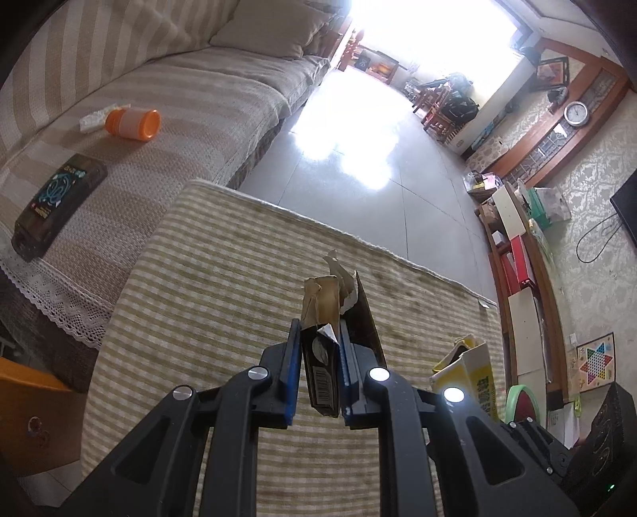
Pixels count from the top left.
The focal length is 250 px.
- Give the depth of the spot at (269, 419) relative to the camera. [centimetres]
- 6.3 centimetres
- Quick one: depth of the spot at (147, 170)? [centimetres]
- 28.9 centimetres
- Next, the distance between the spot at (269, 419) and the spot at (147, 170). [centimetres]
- 39.1 centimetres
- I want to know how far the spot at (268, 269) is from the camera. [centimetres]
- 23.4 centimetres
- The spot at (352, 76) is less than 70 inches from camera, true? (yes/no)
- no
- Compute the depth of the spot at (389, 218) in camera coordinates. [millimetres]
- 1116 millimetres
